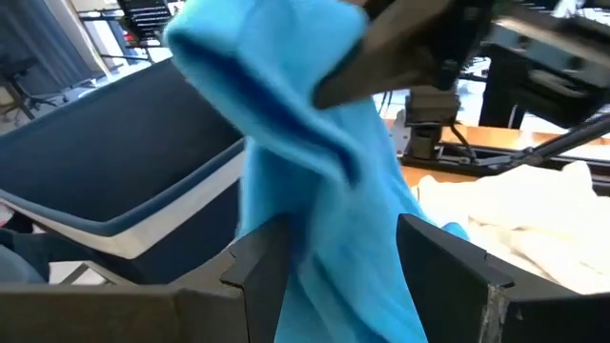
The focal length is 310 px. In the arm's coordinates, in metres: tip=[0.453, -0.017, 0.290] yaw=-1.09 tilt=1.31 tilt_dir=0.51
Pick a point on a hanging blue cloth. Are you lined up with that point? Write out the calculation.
Hanging blue cloth: pixel (324, 191)
Spot straight below the gripper: (336, 228)
Offset right in the image ≈ -0.004 m
Offset up in the image ≈ 0.002 m
Image right, in the arm's axes = (cos(yaw), sin(yaw)) = (cos(-1.09), sin(-1.09)) = (0.462, -0.887)
Image up, in the arm's axes = (-sin(yaw), cos(yaw)) = (0.887, 0.462)
Move = offset right × image right + offset up × image up = -0.004 × (0.462, -0.887) + 0.002 × (0.887, 0.462) = (0.000, 0.004) m
Goal = tip + move = (0.453, -0.017) + (0.000, 0.004) = (0.453, -0.013) m
Length of the move = √(0.000² + 0.004²) = 0.004 m
Lined up (within 0.02 m)? 0.004 < 0.02, so yes
